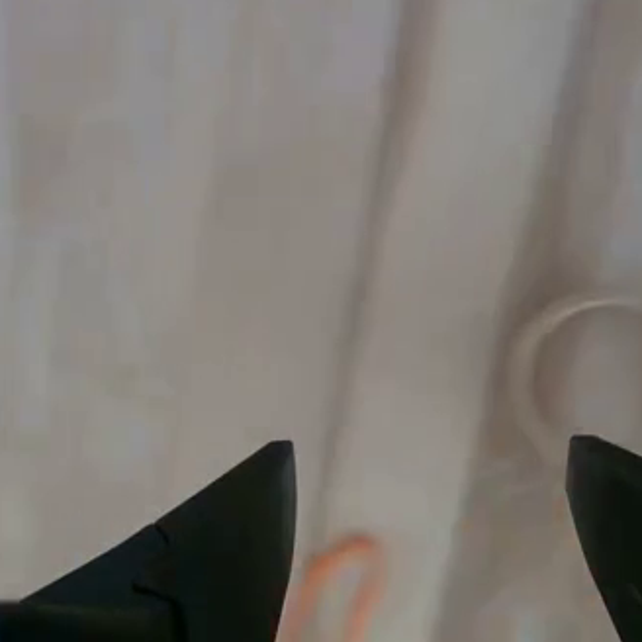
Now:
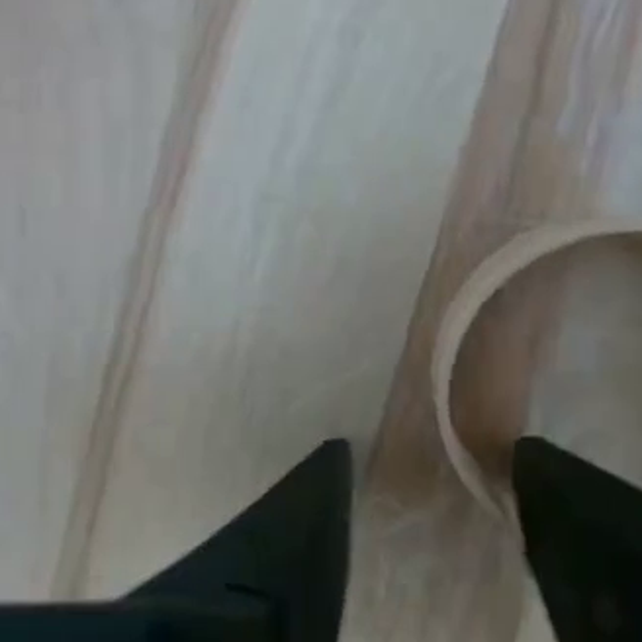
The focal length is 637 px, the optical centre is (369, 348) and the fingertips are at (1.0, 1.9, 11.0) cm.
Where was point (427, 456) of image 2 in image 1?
[511, 427]
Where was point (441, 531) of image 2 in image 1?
[522, 469]
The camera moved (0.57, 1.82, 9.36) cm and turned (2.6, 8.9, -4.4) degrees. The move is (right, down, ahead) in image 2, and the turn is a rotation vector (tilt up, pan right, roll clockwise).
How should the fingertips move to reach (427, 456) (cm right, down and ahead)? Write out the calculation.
In image 1: (511, 427)
Lens distortion: too large to triangulate
Estimated depth ≈ 10.7 cm
Right of the camera = (x − centre x) × depth ÷ focal length = (427 − 369) × 10.7 ÷ 637 = 1.0 cm
Down from the camera = (y − centre y) × depth ÷ focal length = (456 − 348) × 10.7 ÷ 637 = 1.8 cm
From the fingertips = (right, down, depth) − fingertips = (1.0, 1.8, 10.7) − (1.0, 1.9, 11.0) = (0.0, -0.1, -0.3) cm
Between the fingers? yes
